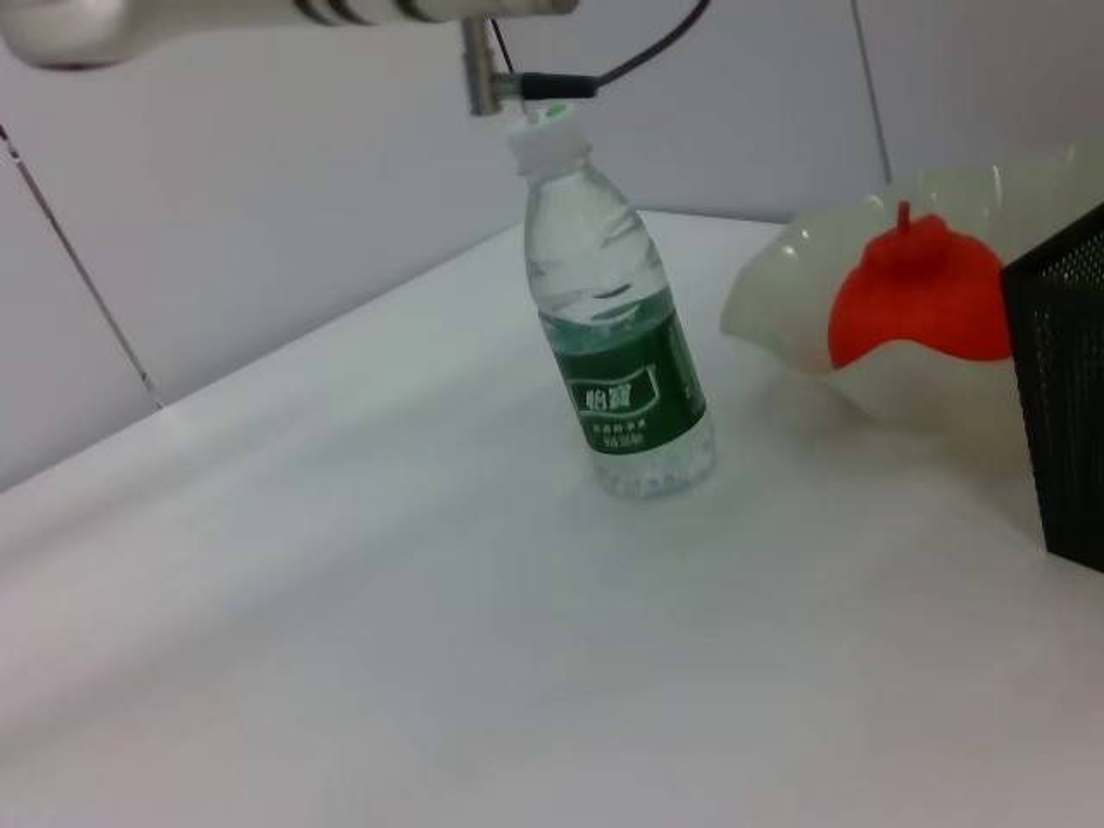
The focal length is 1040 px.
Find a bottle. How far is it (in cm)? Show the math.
Pixel: (599, 288)
Endpoints: (541, 112), (668, 491)
Span in pixels = √((668 - 541)² + (491 - 112)²) = 400 px
Actual span ≈ 17.6 cm
Distance from the camera = focal length · actual span / span in pixels = 1040 · 17.6 / 400 = 45.8 cm
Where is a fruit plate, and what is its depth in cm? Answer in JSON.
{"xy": [1013, 206], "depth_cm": 54.2}
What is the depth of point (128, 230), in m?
0.832
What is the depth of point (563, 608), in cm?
43.7
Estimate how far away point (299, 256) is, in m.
0.899
